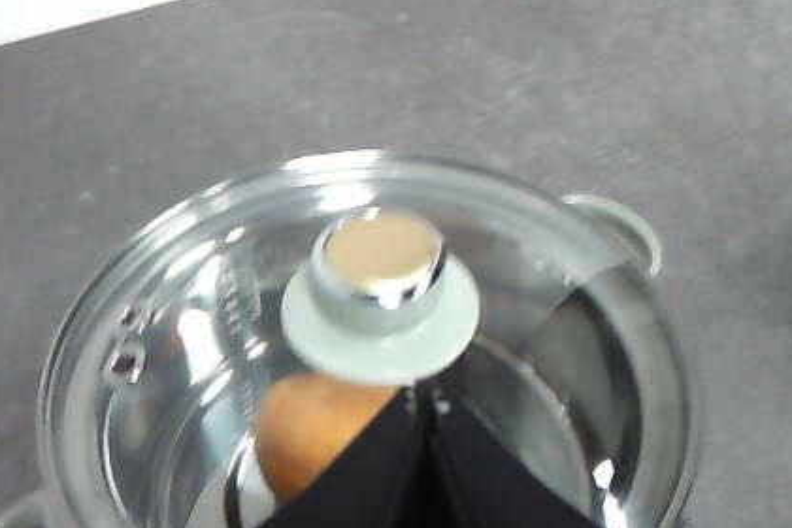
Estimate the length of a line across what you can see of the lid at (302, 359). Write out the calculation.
Real span ~ 24.1 cm
Opposite edges: (48, 365), (675, 351)
Span in pixels = sqrt((675 - 48)**2 + (365 - 351)**2) = 627 px
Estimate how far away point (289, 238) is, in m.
0.38
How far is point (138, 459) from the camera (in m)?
0.34
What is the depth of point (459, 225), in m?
0.40
